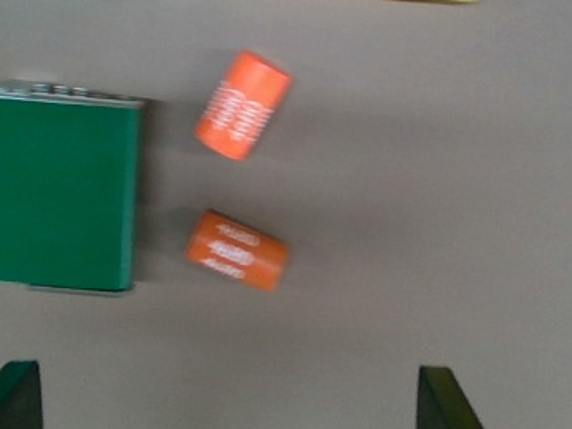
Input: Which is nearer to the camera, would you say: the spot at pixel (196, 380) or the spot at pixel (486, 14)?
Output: The spot at pixel (486, 14).
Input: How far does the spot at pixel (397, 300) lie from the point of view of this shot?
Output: 61.2 cm.
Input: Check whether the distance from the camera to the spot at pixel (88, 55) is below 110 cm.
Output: Yes.
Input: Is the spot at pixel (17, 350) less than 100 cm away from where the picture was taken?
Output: Yes.
